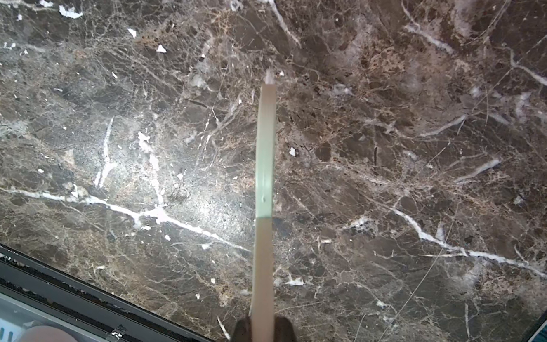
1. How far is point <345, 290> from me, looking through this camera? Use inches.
Approximately 12.0 in.
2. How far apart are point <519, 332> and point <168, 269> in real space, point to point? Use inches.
Approximately 15.3 in.
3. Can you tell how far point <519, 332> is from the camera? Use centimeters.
31.5 cm, roughly.
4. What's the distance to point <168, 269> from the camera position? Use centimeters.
Roughly 30.0 cm from the viewpoint.
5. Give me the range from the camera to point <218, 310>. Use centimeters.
31.1 cm, roughly.
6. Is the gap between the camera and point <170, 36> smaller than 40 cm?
Yep
